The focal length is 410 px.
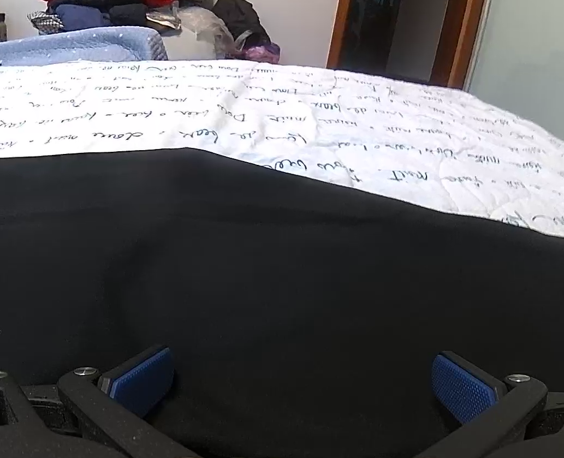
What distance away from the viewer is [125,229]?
0.700 ft

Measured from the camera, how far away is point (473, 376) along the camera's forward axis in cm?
10.7

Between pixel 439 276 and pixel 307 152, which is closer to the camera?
pixel 439 276

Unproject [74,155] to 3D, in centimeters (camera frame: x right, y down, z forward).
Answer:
(-15.5, -5.7, 27.2)

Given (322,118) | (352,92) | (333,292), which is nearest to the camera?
(333,292)

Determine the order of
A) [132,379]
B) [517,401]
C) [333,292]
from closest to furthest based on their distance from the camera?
[517,401], [132,379], [333,292]

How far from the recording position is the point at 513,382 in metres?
0.09

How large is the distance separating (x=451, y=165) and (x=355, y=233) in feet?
0.64

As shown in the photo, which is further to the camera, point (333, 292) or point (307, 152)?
point (307, 152)

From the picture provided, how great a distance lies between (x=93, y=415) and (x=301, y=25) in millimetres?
2724

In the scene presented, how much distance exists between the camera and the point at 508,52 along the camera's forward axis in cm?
116.3

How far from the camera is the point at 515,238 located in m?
0.25

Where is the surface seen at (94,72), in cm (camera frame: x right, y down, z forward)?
(-30.4, -25.5, 57.2)

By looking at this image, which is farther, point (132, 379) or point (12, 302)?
point (12, 302)

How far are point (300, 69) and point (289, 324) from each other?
612mm

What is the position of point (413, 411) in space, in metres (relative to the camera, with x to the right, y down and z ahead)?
(0.048, 0.066, 0.132)

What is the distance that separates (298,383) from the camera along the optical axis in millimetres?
140

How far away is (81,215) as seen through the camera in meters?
0.22

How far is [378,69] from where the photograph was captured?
340.1 centimetres

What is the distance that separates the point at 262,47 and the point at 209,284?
2.33 m

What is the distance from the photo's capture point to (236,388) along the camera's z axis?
0.445 feet

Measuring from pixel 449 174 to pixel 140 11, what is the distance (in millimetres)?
1956

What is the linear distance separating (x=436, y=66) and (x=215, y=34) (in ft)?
5.52
